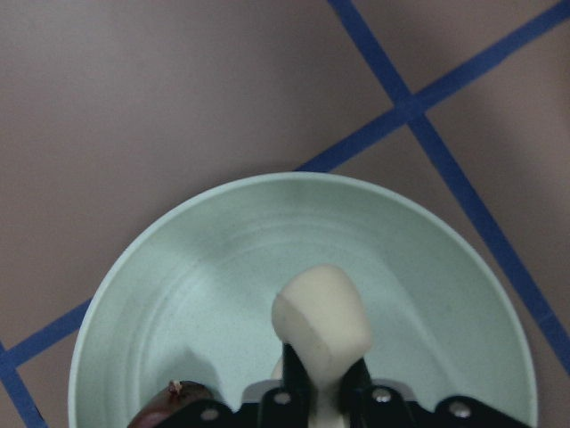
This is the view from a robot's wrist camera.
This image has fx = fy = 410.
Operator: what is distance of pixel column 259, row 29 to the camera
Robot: 0.205 m
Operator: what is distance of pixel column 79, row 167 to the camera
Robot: 0.208 m
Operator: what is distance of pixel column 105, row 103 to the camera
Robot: 0.208 m
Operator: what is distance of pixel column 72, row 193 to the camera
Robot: 0.208 m
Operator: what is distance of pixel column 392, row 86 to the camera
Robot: 0.201 m
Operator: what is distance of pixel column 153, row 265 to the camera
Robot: 0.188 m
